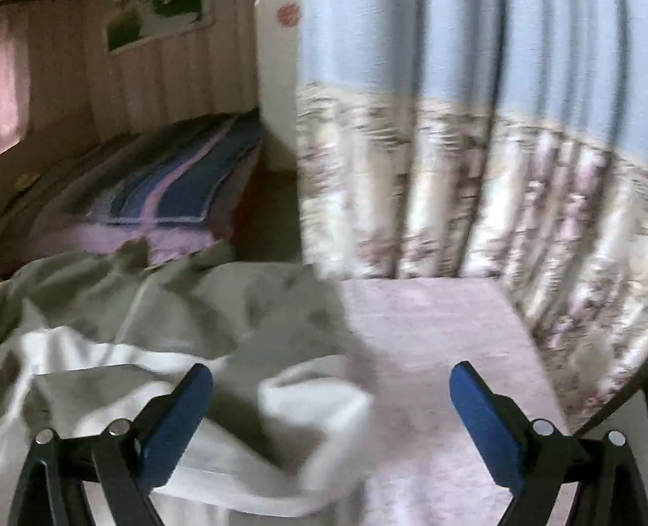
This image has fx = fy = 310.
**what's the real distance the surface at (325, 343) to the pink floral-covered desk at (433, 327)
Roughly is fine.**
It comes to 5 inches.

**Can you tell how far the surface at (169, 108) is from the camera? Roughly is fine.**
Depth: 102 inches.

**Range to the pink floral-covered desk at (433, 327)? Roughly is fine.**
Depth: 13 inches.

**How far is the surface at (169, 108) located from the surface at (368, 239)? Roughly is fine.**
That's roughly 126 inches.

